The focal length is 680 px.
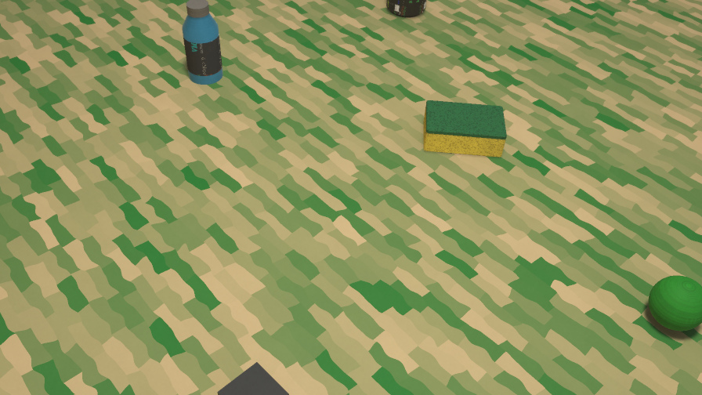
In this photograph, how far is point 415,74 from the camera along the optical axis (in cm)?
103.7

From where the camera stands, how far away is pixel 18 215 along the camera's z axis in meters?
0.79

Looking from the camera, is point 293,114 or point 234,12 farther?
point 234,12

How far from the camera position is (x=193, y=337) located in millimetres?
678

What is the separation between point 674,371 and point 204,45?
2.319 ft

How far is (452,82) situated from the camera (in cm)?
102.5

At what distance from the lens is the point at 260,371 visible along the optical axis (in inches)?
23.78

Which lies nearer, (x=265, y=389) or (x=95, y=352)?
(x=265, y=389)

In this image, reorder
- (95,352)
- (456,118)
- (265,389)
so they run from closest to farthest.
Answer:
(265,389) → (95,352) → (456,118)

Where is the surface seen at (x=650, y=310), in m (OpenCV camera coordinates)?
(0.312, 0.118, 0.706)

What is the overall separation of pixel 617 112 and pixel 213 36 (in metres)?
0.59

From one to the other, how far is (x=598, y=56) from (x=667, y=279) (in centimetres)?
51.5

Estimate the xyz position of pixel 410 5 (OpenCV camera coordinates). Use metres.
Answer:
(0.101, -0.323, 1.139)

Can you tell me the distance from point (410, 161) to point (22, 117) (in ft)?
1.73

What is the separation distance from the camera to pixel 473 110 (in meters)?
0.91

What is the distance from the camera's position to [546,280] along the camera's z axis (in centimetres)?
75.2

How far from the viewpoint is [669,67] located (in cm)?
108.5
